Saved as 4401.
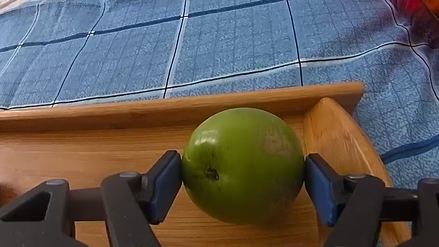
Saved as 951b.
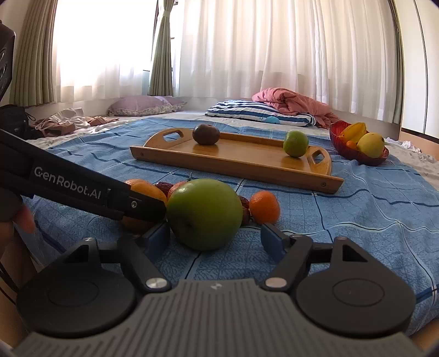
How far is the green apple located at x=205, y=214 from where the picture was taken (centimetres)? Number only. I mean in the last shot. 13
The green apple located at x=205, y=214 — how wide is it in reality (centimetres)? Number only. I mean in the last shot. 5
